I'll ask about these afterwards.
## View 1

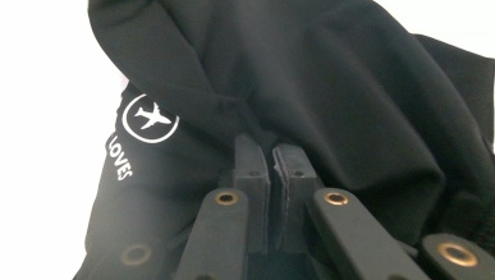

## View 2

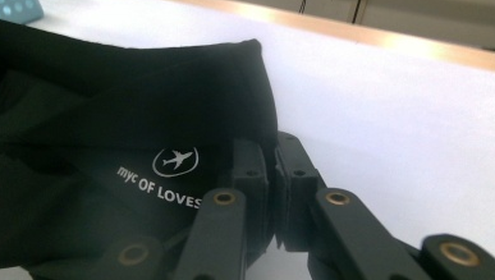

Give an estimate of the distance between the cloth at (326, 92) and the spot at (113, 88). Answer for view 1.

About 0.131 m apart.

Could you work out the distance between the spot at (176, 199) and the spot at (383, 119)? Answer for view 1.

0.104 m

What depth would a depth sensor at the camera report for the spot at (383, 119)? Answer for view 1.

Roughly 0.137 m from the viewpoint.

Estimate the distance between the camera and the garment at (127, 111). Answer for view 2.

Approximately 0.153 m.

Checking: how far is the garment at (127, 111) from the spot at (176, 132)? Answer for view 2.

Just about 0.032 m.

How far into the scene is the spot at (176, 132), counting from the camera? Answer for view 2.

Around 0.146 m.

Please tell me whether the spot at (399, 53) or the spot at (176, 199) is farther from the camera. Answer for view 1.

The spot at (399, 53) is more distant.

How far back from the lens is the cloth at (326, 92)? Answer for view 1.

Roughly 0.155 m.

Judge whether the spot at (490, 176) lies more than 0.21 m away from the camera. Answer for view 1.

No

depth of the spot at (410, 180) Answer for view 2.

0.198 m, roughly.

